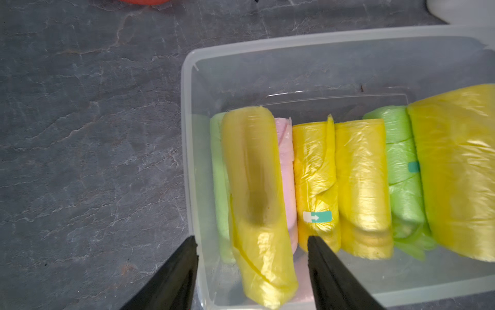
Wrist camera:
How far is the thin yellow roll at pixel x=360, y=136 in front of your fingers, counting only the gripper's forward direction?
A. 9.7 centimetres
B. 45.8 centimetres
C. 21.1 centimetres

A. 9.7 centimetres

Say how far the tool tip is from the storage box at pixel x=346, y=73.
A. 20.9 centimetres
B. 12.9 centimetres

A. 20.9 centimetres

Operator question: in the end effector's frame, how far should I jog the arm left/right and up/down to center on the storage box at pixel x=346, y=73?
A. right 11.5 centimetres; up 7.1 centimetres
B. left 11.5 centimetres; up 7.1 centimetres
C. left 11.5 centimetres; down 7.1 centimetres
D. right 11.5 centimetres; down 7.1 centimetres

A. right 11.5 centimetres; up 7.1 centimetres

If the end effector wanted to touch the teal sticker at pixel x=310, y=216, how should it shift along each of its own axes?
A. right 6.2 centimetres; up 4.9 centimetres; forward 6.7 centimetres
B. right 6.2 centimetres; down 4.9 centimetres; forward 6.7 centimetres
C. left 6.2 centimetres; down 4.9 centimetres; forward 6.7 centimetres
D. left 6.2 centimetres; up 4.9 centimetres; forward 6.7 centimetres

B. right 6.2 centimetres; down 4.9 centimetres; forward 6.7 centimetres

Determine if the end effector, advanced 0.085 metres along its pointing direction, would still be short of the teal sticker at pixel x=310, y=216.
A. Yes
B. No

B. No

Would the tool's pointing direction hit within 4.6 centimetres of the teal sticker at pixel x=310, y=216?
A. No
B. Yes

A. No

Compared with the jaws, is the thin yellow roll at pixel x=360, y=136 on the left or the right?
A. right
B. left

A. right

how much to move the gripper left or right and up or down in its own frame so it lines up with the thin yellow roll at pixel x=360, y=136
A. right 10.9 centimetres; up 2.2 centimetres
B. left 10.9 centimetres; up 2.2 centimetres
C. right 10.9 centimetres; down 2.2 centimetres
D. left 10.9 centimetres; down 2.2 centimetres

A. right 10.9 centimetres; up 2.2 centimetres

